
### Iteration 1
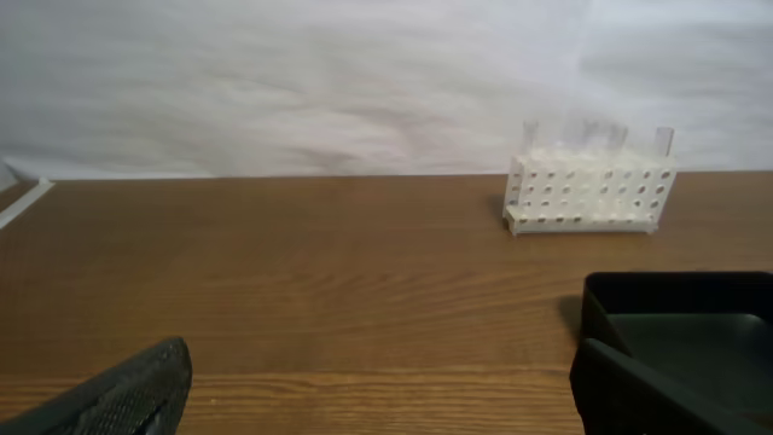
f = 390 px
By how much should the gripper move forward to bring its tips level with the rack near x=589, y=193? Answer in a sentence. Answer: I'd say 0.358 metres.
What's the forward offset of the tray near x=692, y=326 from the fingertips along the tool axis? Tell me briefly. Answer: 0.196 metres.
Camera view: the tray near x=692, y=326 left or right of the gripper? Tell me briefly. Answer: Should be right.
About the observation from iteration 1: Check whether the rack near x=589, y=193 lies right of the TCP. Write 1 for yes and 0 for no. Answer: 1

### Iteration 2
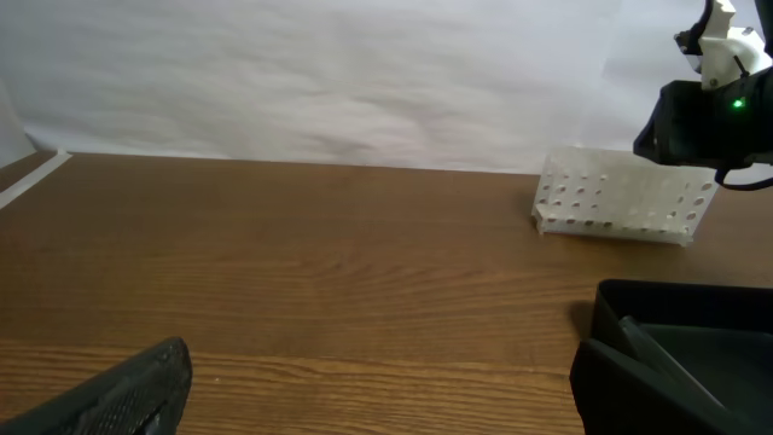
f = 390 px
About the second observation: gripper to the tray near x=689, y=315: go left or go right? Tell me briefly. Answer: right

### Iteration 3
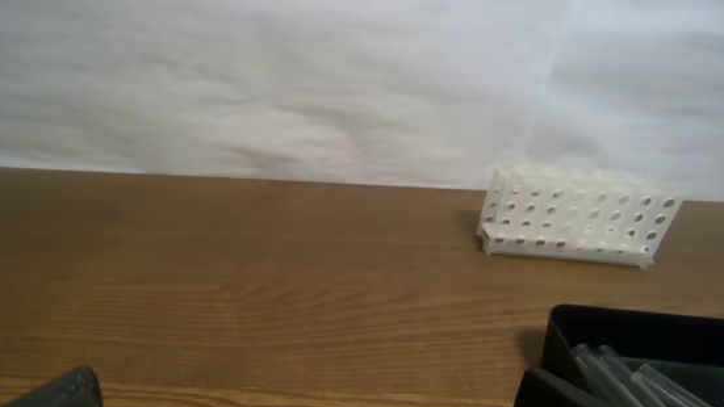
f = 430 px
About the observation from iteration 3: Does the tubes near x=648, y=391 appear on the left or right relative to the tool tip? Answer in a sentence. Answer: Pretty sure it's right.
